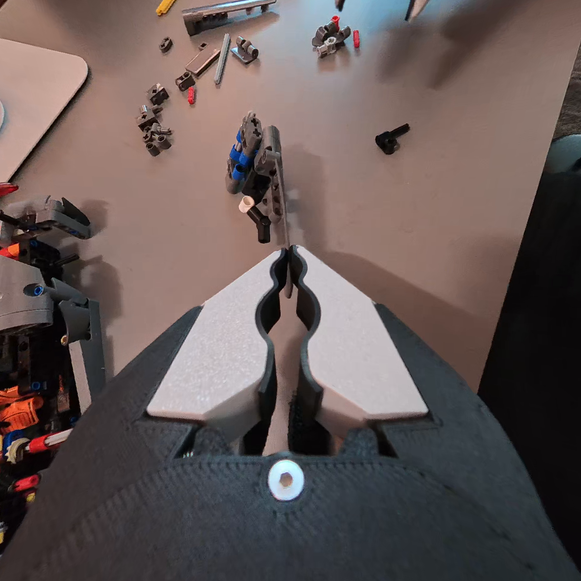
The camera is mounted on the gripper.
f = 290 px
- Is the camera more than 0.3 meters away from the surface at (13, 506)?
- No.
- How far from the camera would you say the surface at (294, 41) is?
- Roughly 0.242 meters.
- From where this photo was taken, how far away is the surface at (336, 480)?
- Roughly 0.051 meters.
- Estimate the distance between the camera and the surface at (64, 205).
- Roughly 0.200 meters.
- Depth estimate for the surface at (461, 151), please.
- Roughly 0.192 meters.
- Determine whether the surface at (55, 127) is located at a distance greater than 0.14 meters from the camera.
- Yes.
- How far apart are the surface at (461, 151) and the surface at (157, 80) in real space, point to point?
- Roughly 0.263 meters.
